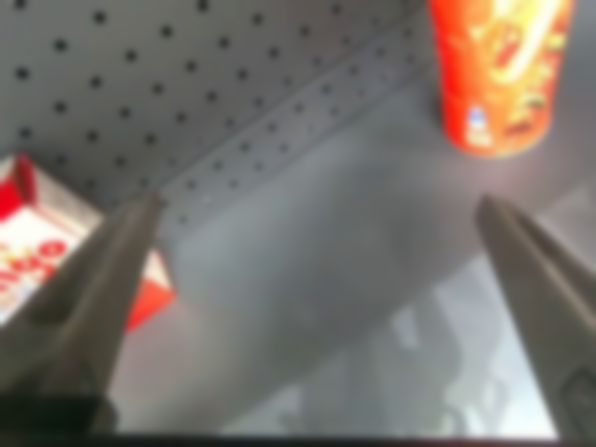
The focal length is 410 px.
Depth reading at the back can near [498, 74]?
22.1 centimetres
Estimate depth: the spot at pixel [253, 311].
27.9 centimetres
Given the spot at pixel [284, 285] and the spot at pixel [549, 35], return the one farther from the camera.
the spot at pixel [284, 285]
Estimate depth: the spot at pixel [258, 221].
31.8 centimetres
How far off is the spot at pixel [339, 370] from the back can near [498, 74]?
18.7 centimetres
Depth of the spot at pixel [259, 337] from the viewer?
26.8 centimetres
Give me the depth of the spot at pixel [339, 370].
24.0 centimetres
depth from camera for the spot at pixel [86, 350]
7.8 centimetres
